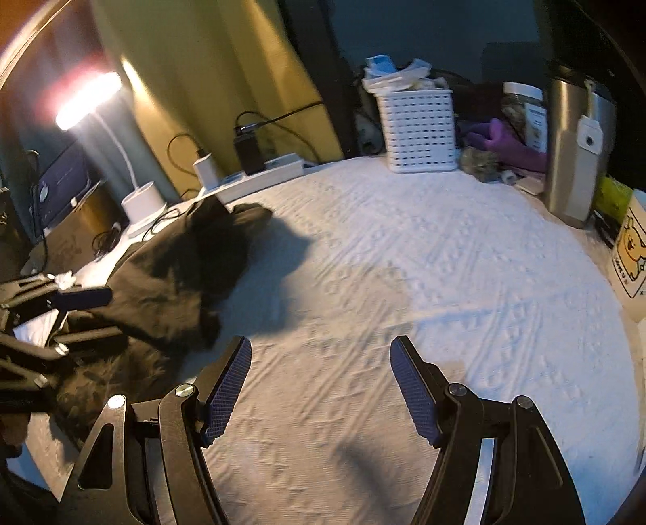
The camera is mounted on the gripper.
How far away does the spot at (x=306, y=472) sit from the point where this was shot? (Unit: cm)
10.3
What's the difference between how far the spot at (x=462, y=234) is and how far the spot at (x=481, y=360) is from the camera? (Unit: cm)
7.7
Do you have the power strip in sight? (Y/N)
Y
